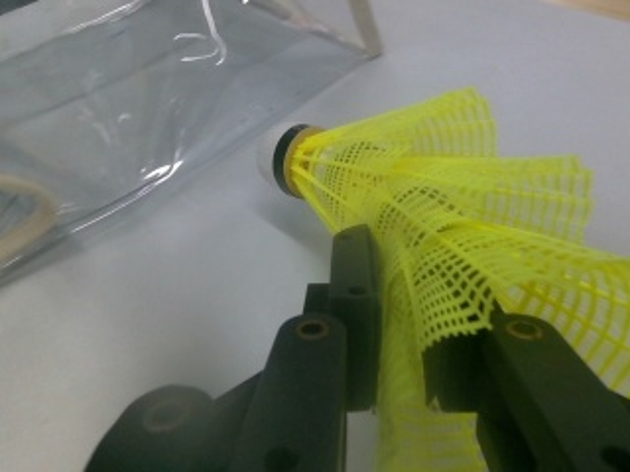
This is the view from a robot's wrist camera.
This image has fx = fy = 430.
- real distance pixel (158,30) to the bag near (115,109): 8.7 centimetres
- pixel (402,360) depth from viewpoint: 7.7 centimetres
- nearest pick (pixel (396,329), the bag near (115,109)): pixel (396,329)
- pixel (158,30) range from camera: 30.0 centimetres
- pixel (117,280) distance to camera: 17.2 centimetres
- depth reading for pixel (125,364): 14.8 centimetres
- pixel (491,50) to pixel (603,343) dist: 18.3 centimetres
